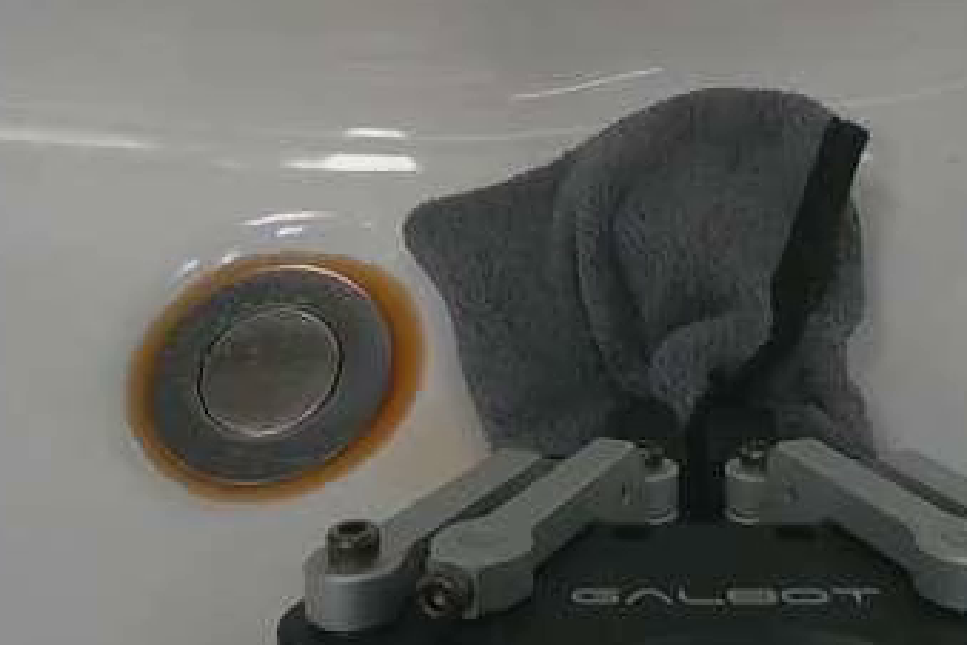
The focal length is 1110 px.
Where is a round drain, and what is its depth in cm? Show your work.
Pixel: (266, 378)
Endpoints: (151, 439), (381, 311)
Size in pixels = sqrt((381 - 151)**2 + (439 - 311)**2) = 263 px
Actual size ~ 5.8 cm
Depth = focal length * actual size / size in pixels = 1110 * 5.8 / 263 = 24.5 cm
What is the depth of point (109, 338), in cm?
26.5
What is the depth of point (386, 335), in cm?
26.3
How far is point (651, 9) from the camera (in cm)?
25.7
